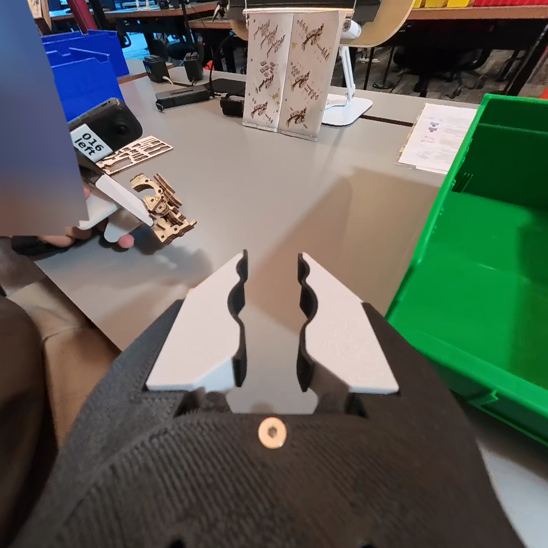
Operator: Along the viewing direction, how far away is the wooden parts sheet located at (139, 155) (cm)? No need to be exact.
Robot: about 43 centimetres
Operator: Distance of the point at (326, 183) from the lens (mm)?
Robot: about 343 millimetres
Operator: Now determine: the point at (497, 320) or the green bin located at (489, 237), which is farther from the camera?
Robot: the green bin located at (489, 237)
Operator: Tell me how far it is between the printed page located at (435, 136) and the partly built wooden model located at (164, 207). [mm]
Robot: about 475 millimetres
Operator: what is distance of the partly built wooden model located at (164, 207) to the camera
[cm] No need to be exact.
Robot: about 23 centimetres
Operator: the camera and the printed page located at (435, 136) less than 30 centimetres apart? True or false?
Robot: false
